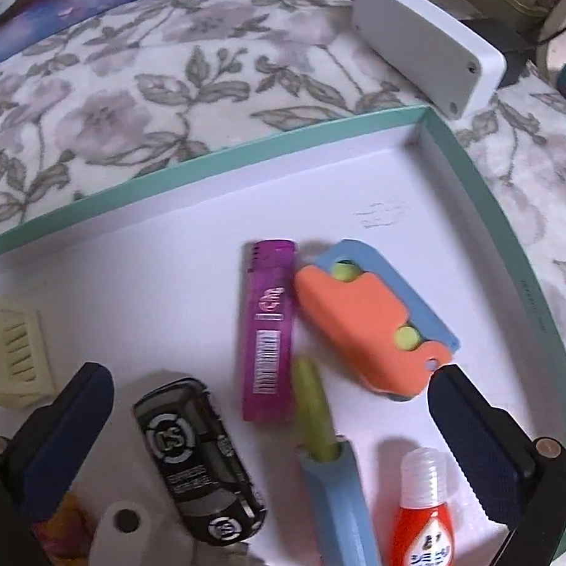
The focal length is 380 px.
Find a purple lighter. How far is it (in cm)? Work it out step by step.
Position in the image: (270, 333)
Endpoints: (264, 424), (269, 239)
Size in pixels = √((269 - 264)² + (424 - 239)²) = 185 px
Real size ≈ 7.8 cm
Depth = focal length × real size / size in pixels = 380 × 7.8 / 185 = 16.0 cm
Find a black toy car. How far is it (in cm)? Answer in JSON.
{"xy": [198, 456], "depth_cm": 11.7}
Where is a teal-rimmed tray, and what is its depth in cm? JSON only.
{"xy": [198, 165], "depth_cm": 16.8}
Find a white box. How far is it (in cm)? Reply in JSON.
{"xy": [428, 30], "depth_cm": 18.1}
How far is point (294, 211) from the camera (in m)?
0.182
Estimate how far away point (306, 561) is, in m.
0.120
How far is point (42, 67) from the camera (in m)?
0.260
